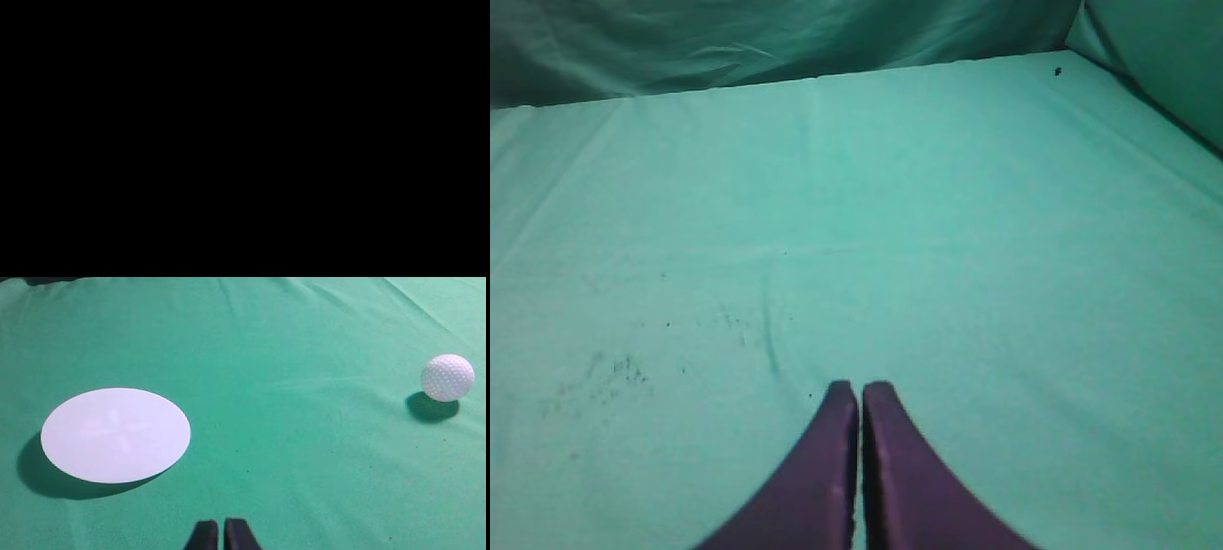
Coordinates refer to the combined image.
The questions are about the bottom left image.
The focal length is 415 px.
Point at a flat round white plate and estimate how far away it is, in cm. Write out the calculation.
Location: (116, 435)
Endpoints: (40, 435), (190, 435)
Span in the image = 190 - 40 = 150 px
True span: about 12.0 cm
Distance from the camera = focal length * true span / span in the image = 415 * 12.0 / 150 = 33.2 cm
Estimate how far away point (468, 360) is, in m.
0.416
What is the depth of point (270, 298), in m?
0.558
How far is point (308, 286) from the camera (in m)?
0.580
